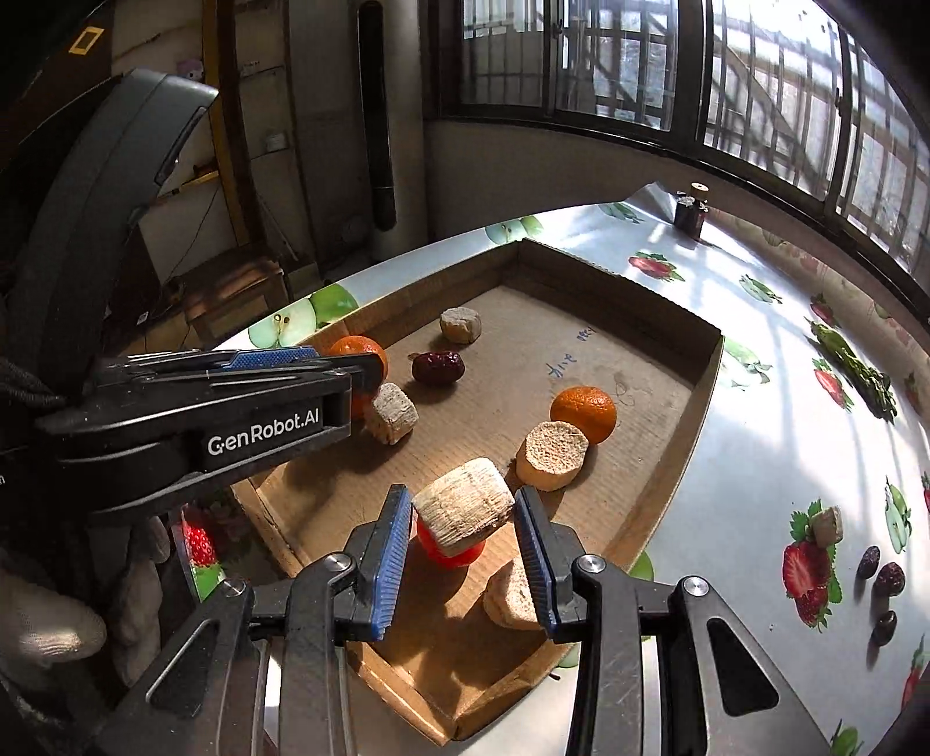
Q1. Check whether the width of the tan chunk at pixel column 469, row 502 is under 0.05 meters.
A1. Yes.

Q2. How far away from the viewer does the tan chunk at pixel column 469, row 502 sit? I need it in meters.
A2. 0.108

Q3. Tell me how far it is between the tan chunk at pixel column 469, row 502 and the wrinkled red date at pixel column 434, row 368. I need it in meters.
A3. 0.116

